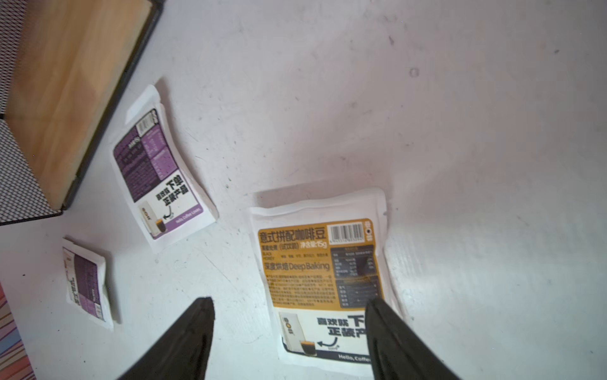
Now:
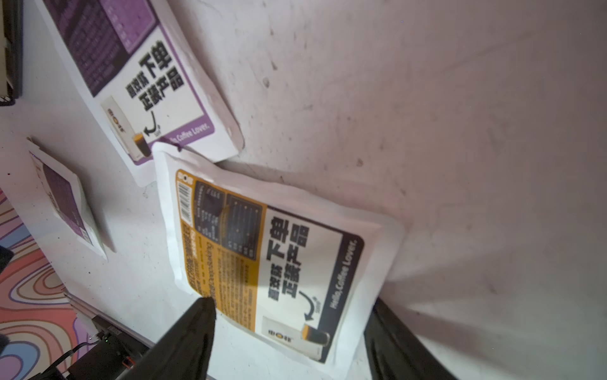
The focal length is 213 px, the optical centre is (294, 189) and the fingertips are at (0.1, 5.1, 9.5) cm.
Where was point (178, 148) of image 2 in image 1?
[182, 224]
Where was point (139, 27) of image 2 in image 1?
[168, 169]
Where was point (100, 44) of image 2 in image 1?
[145, 177]
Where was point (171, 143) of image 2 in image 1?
[178, 221]
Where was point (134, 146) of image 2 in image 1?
[155, 227]
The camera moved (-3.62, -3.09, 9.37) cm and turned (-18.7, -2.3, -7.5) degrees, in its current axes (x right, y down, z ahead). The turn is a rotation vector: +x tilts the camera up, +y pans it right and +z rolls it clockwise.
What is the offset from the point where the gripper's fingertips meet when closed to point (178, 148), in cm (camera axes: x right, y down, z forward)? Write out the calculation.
Same point in image 1: (182, 224)
Lens distortion: small
Corrected for the turn = (182, 224) rotated by (18.7, 2.3, 7.5) degrees = (193, 140)
Shift in x = 193 − 178 = 15 px
Pixels from centre = 193 − 294 = -101 px
Depth = (focal length × move right − pixels from centre × move ahead) / shift = (213 × (-3.62) − (-101) × 9.37) / 15 = (-771.06 − (-946.37)) / 15 = 175.31 / 15 = 11.7 cm
Right of the camera ≈ -6.4 cm
Down from the camera ≈ -2.1 cm
Offset = (right, down, depth) − fingertips = (-6.4, -2.1, 11.7) − (0.1, 5.1, 9.5) = (-6.5, -7.2, 2.2) cm
Between the fingers? no
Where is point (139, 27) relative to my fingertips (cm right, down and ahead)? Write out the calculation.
Same point in image 1: (168, 169)
Lens distortion: small, but non-square pixels can throw off triangulation
Depth ≈ 9.0 cm
Right of the camera ≈ -6.6 cm
Down from the camera ≈ -6.5 cm
Offset = (right, down, depth) − fingertips = (-6.6, -6.5, 9.0) − (0.1, 5.1, 9.5) = (-6.7, -11.6, -0.5) cm
Between the fingers? no
